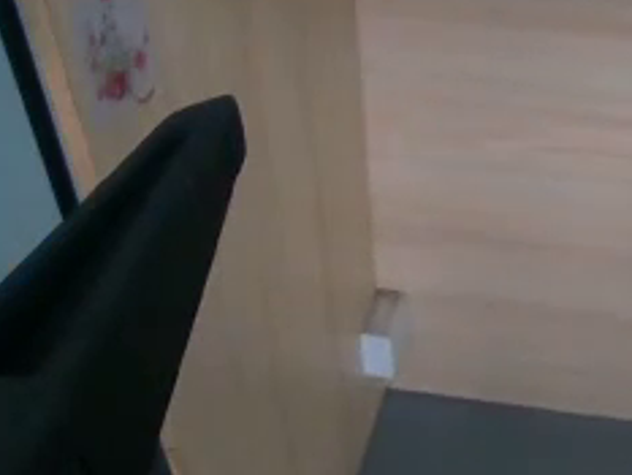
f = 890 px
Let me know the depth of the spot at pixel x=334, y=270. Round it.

about 40 inches

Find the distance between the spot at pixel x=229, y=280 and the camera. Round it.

about 30 inches

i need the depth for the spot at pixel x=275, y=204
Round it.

about 32 inches

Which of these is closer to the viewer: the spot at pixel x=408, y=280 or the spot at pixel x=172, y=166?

the spot at pixel x=172, y=166

